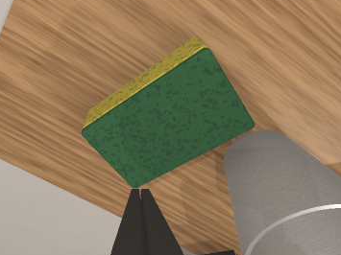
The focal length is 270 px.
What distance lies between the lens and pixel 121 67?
20.7 cm

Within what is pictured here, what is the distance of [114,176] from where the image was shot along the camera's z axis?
0.263m

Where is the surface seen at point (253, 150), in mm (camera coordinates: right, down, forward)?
(62, 18, 230)

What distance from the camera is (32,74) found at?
0.657ft

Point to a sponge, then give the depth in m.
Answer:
(167, 115), 0.191 m

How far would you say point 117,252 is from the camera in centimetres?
9.5

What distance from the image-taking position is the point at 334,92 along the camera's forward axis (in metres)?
0.241

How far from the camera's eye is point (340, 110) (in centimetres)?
25.1

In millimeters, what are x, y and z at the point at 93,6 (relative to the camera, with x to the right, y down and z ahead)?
(-55, -86, 182)

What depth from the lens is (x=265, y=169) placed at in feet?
0.672

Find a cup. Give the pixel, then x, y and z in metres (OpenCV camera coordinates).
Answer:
(308, 240), at (0.102, 0.087, 0.233)

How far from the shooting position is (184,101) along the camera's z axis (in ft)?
0.614
